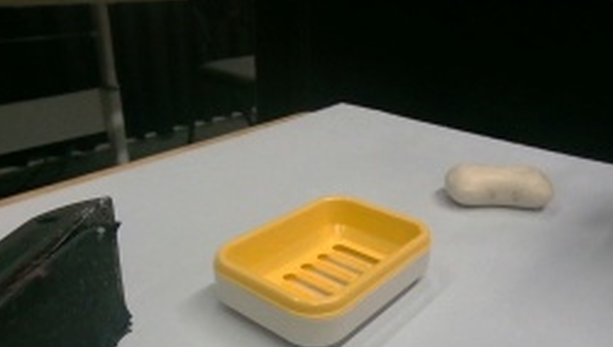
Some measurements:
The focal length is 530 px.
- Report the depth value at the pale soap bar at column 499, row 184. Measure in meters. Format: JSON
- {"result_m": 0.461}
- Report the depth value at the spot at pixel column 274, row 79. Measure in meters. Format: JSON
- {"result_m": 1.222}
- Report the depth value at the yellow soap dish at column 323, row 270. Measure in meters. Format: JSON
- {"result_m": 0.354}
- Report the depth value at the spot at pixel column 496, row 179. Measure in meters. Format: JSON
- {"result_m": 0.462}
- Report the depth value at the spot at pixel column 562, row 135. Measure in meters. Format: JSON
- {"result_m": 0.733}
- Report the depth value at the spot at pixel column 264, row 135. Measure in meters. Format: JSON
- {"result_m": 0.663}
